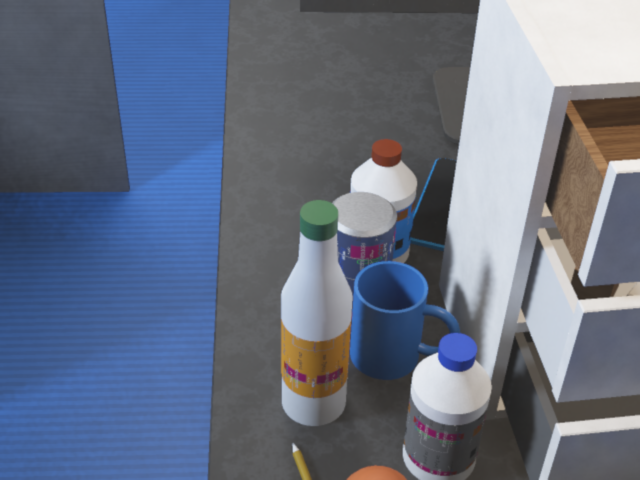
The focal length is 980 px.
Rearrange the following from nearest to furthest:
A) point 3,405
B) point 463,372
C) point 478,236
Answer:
point 463,372, point 478,236, point 3,405

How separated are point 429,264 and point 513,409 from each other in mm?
230

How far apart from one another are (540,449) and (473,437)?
5.5 centimetres

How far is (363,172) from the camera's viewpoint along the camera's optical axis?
99.7cm

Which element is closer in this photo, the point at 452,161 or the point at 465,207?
the point at 465,207

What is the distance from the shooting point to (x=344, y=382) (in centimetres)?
87.9

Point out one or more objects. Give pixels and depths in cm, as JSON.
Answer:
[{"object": "mug", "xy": [389, 332], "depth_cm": 89.2}]

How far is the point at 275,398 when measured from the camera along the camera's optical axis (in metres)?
0.917

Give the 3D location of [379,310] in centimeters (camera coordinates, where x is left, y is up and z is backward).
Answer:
(-5.3, -6.3, -87.7)

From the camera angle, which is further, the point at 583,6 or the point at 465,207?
the point at 465,207

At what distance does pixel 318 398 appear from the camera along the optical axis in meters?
0.869

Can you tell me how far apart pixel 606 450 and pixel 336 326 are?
236 mm

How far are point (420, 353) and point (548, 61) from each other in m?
0.350

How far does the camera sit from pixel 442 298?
1021mm

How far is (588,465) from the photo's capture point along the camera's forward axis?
785mm

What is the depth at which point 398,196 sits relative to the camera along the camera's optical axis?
0.987m

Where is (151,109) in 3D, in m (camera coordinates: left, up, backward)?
(0.405, 0.314, -2.350)

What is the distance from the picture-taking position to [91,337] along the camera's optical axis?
1.802 metres
